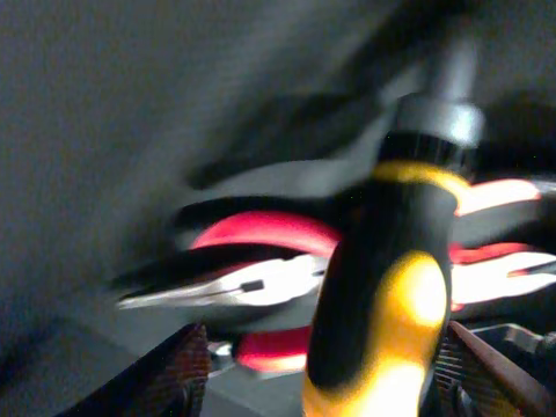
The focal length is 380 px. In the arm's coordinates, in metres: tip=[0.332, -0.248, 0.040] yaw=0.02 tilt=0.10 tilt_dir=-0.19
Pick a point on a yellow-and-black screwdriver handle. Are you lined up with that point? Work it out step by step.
Yellow-and-black screwdriver handle: at (381, 317)
Spot straight below the gripper: (312, 264)
Error right in the picture ≈ 0.012 m
Error up in the picture ≈ 0.017 m, ignoring height (the point only appears below the landing spot because of the viewpoint)
Picture right, in the arm's axes = (cos(yaw), sin(yaw)) = (cos(0.02), sin(0.02)) = (1.000, 0.020)
Picture up, in the arm's axes = (-sin(yaw), cos(yaw)) = (-0.020, 1.000)
Move = error right · picture right + error up · picture up = 0.012 · (1.000, 0.020) + 0.017 · (-0.020, 1.000) = (0.012, 0.017) m
Target = tip + move = (0.332, -0.248) + (0.012, 0.017) = (0.344, -0.231) m
Length of the move = √(0.012² + 0.017²) = 0.021 m
Lined up (within 0.02 m)? 0.021 ≥ 0.02, so no
